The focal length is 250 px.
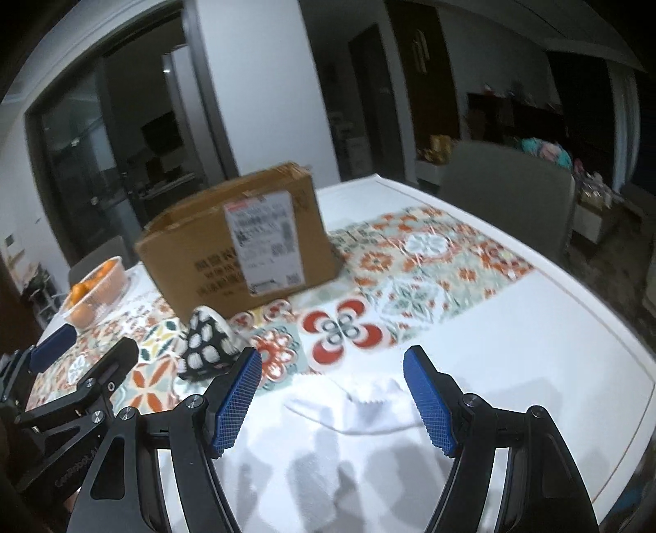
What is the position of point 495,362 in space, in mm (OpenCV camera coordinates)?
(156, 76, 195)

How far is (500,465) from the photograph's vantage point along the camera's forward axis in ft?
0.40

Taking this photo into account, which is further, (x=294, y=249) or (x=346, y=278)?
(x=346, y=278)

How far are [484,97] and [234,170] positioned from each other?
2.75 metres

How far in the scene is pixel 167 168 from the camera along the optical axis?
2.76 m

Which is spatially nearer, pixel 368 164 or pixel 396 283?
pixel 396 283

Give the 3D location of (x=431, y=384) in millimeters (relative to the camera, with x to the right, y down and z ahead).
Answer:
(37, 38, 84)

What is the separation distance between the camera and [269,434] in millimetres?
189

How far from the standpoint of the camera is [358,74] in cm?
253.5

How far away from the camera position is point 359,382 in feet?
0.71

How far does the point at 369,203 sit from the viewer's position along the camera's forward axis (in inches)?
21.85

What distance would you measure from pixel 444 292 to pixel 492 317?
0.227 feet

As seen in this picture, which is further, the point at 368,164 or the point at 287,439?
the point at 368,164

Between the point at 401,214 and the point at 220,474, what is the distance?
49.9cm

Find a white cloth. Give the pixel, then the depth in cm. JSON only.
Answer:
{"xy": [361, 404], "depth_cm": 19.0}

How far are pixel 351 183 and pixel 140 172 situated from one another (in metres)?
3.59

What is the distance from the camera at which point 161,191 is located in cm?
266.6

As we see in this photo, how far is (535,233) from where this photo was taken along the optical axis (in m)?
0.34

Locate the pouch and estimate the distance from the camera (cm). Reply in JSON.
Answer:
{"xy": [204, 345], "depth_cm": 23.3}
